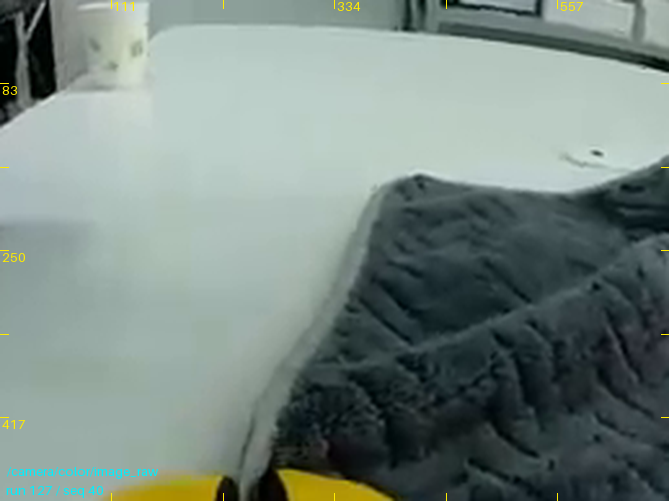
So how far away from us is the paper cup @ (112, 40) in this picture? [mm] Roughly 454 mm.
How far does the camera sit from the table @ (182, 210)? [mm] Estimated at 269 mm.
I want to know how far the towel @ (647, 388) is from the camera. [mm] Depth: 167 mm.
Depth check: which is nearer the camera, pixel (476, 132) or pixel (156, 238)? Pixel (156, 238) is closest.
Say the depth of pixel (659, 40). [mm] It's 2139 mm away.
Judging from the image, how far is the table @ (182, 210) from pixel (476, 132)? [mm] Straight line: 246 mm.
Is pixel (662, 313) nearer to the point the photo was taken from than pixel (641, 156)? Yes
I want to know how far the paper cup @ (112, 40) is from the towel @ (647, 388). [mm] It comes to 493 mm.
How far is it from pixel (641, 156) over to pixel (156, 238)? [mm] They're about 389 mm apart.
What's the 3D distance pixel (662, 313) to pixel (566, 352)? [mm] Looks like 56 mm.
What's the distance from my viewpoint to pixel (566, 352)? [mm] I'd estimate 170 mm.
